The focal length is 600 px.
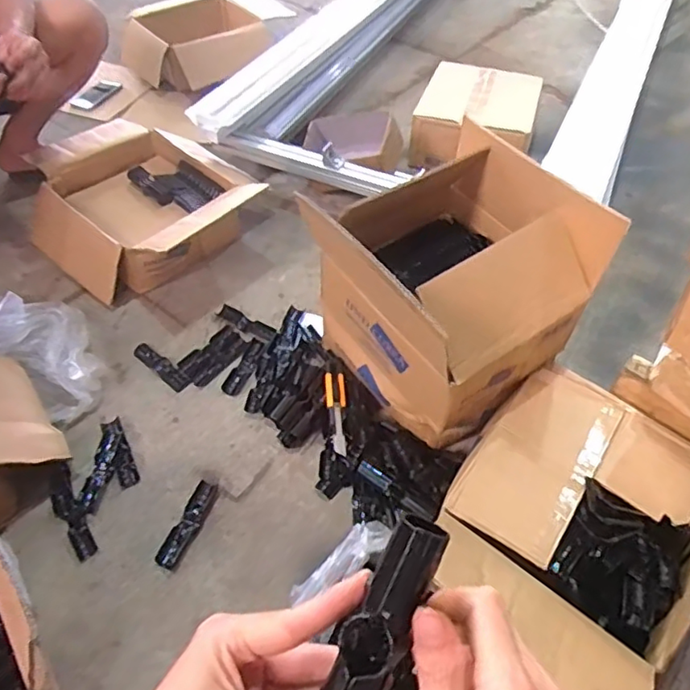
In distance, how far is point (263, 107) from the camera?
137.6 cm

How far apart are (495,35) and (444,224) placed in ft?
4.473

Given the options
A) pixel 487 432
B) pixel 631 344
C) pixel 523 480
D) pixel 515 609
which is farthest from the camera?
pixel 631 344

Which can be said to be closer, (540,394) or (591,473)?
(591,473)

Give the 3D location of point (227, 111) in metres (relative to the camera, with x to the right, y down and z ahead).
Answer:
(-0.265, -0.526, 1.300)

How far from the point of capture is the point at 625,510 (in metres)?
0.793

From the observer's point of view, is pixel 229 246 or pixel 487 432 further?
pixel 229 246

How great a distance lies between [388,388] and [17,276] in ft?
2.761

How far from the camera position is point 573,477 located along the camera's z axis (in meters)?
0.816

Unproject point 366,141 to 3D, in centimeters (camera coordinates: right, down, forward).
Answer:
(5.5, -52.3, 149.9)

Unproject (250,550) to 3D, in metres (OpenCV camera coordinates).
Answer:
(-0.137, 0.295, 0.879)

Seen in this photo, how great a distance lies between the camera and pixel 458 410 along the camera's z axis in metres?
0.844

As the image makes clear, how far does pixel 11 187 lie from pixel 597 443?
1339 millimetres

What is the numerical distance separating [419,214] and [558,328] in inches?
11.50

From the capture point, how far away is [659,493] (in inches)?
32.45

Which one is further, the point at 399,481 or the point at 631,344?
the point at 631,344

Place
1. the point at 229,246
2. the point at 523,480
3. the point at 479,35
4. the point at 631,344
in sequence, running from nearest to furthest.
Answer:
1. the point at 523,480
2. the point at 631,344
3. the point at 229,246
4. the point at 479,35

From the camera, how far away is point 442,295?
759mm

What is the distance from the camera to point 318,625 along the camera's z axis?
326 millimetres

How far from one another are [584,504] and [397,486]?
0.255 metres

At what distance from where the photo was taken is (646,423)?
900mm

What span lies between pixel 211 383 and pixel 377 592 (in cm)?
79.1

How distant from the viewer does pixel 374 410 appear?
107.3 centimetres
